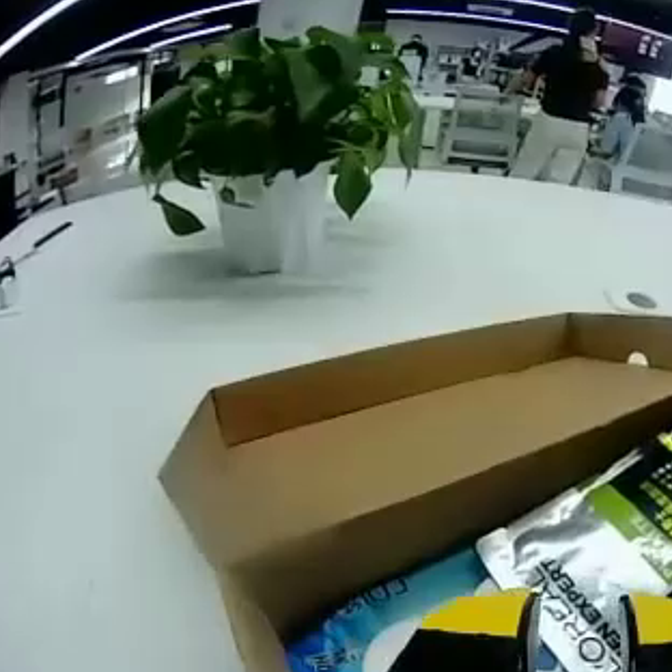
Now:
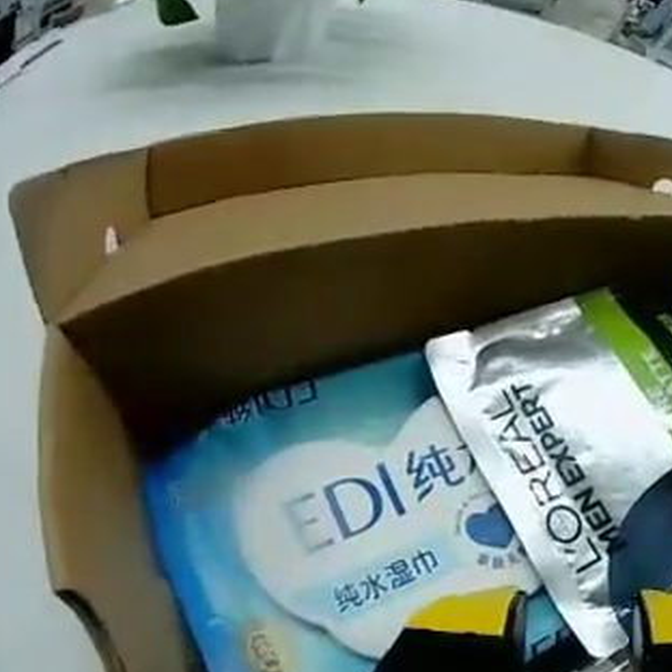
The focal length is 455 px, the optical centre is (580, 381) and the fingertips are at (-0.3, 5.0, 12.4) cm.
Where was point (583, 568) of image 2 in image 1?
out of view
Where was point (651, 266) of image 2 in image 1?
[632, 444]
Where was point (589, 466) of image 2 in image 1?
[603, 607]
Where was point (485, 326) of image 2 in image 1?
[515, 521]
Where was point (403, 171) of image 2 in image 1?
[423, 389]
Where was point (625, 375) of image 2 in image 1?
[620, 538]
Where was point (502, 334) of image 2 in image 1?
[529, 526]
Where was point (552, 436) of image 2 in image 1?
[574, 592]
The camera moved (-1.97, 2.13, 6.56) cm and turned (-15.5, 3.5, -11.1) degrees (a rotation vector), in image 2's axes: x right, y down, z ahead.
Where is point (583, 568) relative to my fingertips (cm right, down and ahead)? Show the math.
Same point in image 1: out of view, so can't triangulate
Depth ~ 13.0 cm
Right of the camera ~ 0.1 cm
Down from the camera ~ 5.7 cm
Offset = (right, down, depth) - fingertips = (0.1, 5.7, 13.0) - (-0.3, 5.0, 12.4) = (0.4, 0.7, 0.6) cm
Would closing now pinch that exact spot? maybe
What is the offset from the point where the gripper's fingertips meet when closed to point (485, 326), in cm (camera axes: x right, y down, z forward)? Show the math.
Same point in image 1: (515, 521)
Lens distortion: too large to triangulate
Depth ~ 16.2 cm
Right of the camera = (x - centre x) * depth / focal length = (485 - 580) * 16.2 / 455 = -3.4 cm
Down from the camera = (y - centre y) * depth / focal length = (326 - 381) * 16.2 / 455 = -2.0 cm
Offset = (right, down, depth) - fingertips = (-3.4, -2.0, 16.2) - (-0.3, 5.0, 12.4) = (-3.1, -7.0, 3.8) cm
Would closing now pinch that exact spot? no
